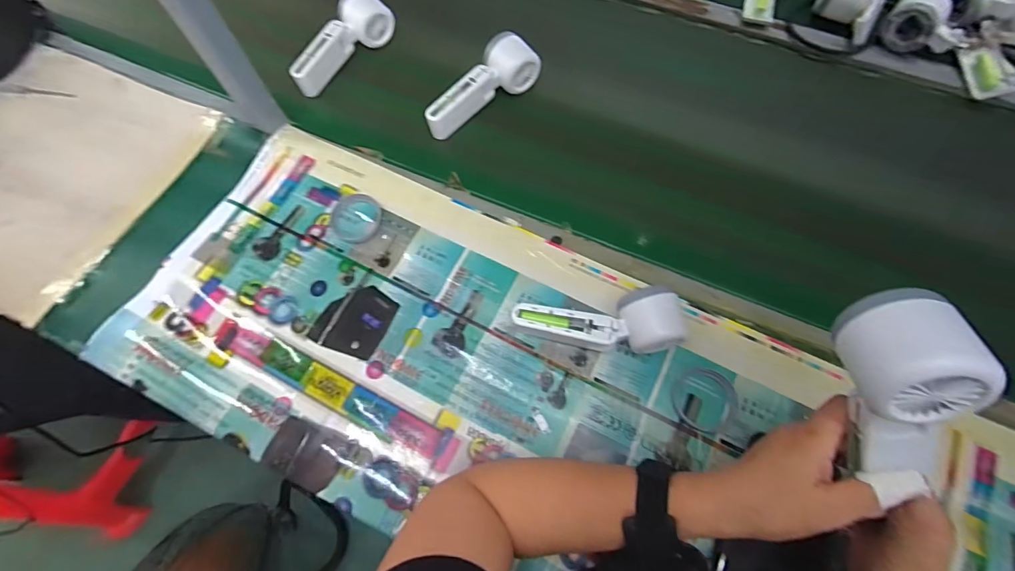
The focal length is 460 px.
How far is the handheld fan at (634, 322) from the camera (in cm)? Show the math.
Opposite edges: (512, 326), (681, 304)
Real size ≈ 16.8 cm
Size in the image = √((681 − 512)² + (326 − 304)²) = 170 px
Distance from the camera = focal length × real size / size in the image = 460 × 16.8 / 170 = 45.5 cm
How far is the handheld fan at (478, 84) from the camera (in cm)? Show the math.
Opposite edges: (529, 45), (435, 138)
Real size ≈ 17.1 cm
Size in the image = √((529 − 435)² + (138 − 45)²) = 132 px
Distance from the camera = focal length × real size / size in the image = 460 × 17.1 / 132 = 59.6 cm
